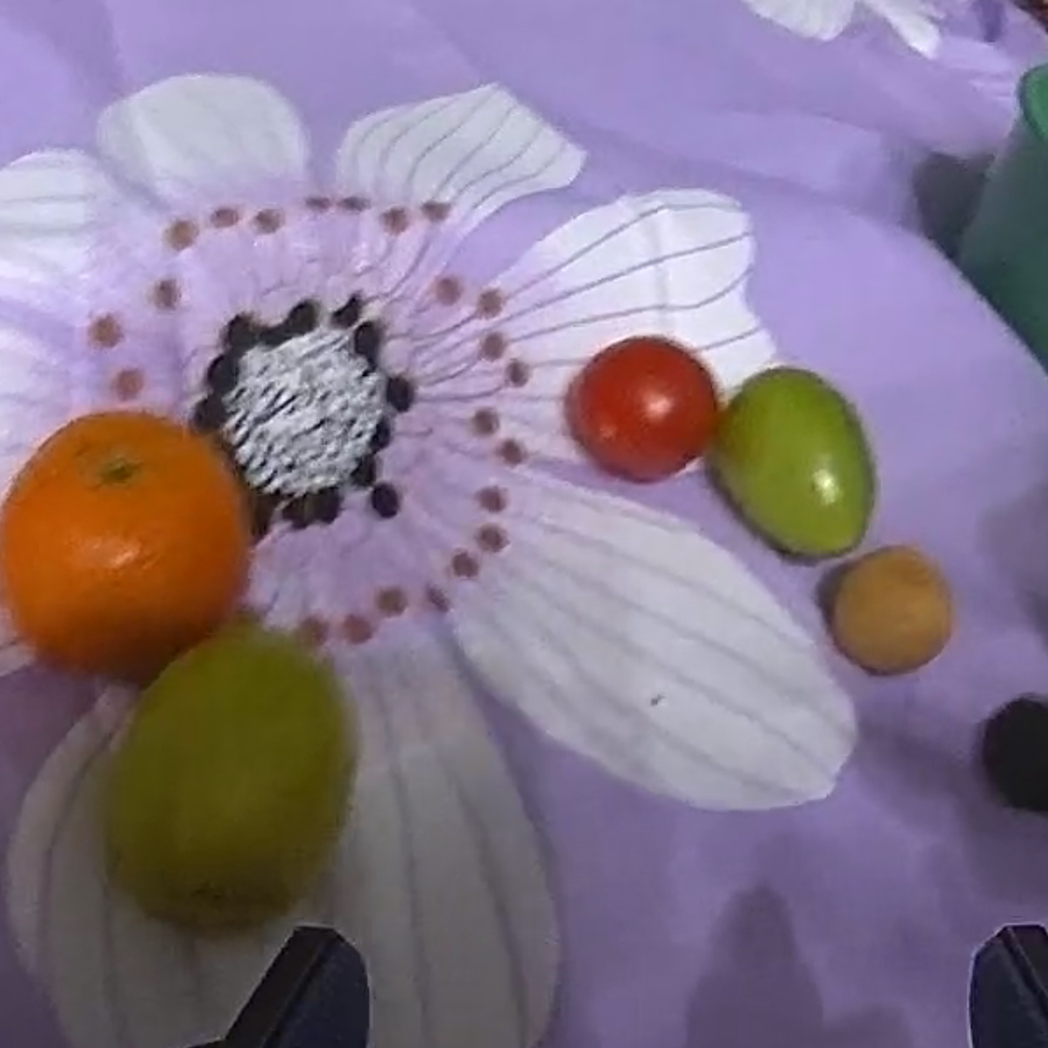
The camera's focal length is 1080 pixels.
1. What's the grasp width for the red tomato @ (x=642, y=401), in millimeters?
30 mm.
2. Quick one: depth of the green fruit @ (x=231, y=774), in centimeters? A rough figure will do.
13 cm.
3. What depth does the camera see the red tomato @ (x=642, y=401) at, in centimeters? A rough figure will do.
22 cm.
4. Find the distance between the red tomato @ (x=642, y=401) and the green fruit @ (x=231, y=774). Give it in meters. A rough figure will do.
0.12 m.
